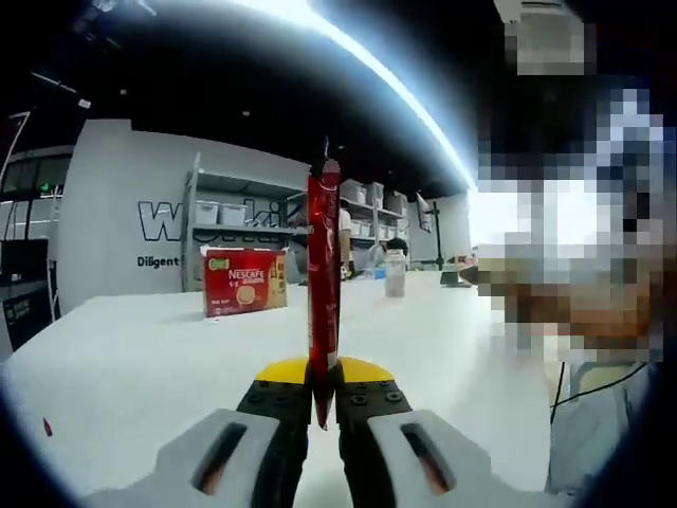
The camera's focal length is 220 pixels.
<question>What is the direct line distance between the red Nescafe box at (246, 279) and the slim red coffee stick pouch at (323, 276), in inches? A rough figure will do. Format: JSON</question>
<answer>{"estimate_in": 20}</answer>
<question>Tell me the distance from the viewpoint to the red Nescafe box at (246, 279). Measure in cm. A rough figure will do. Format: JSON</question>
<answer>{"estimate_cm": 56}</answer>
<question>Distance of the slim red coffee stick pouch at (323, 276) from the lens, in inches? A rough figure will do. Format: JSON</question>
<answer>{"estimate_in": 4}</answer>
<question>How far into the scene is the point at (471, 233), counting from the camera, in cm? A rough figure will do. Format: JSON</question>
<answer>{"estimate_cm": 461}</answer>
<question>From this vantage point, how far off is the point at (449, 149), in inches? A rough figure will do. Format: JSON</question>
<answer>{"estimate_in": 114}</answer>
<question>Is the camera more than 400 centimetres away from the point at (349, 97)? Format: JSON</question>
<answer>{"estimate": false}</answer>
